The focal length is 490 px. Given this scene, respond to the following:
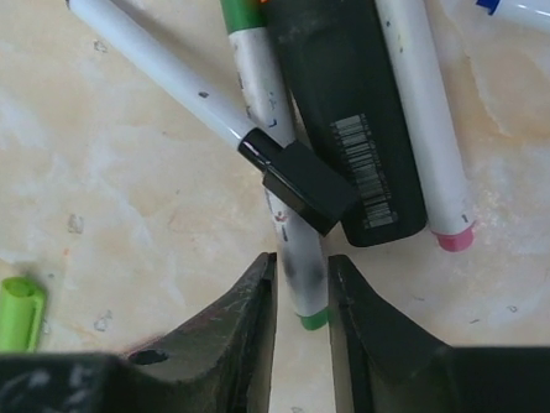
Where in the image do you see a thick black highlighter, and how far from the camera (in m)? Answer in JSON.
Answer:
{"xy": [347, 102], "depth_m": 0.126}

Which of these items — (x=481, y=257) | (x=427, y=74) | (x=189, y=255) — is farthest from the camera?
(x=189, y=255)

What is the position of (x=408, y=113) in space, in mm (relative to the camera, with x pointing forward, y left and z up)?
(128, -36, 25)

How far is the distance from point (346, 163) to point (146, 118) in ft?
0.222

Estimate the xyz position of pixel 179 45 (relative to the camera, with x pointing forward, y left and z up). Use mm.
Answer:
(147, 28, 49)

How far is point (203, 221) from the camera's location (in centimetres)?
16.4

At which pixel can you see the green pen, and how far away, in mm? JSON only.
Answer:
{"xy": [246, 41], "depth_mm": 132}

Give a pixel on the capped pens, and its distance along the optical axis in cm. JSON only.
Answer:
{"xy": [408, 78], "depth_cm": 12.4}

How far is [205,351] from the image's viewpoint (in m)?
0.076

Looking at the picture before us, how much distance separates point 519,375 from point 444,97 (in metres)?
0.108

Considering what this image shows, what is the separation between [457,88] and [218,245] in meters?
0.091

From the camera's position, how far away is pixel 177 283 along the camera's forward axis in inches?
6.84

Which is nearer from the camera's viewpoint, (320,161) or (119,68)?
(320,161)

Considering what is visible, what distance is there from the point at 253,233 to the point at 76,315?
80mm

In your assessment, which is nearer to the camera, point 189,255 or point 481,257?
point 481,257

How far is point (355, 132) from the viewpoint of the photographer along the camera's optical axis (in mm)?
128

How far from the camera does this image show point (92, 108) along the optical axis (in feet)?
0.527

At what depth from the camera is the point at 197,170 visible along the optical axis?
0.520 feet

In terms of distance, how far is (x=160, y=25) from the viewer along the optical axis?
0.481ft

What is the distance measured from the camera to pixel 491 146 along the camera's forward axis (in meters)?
0.134
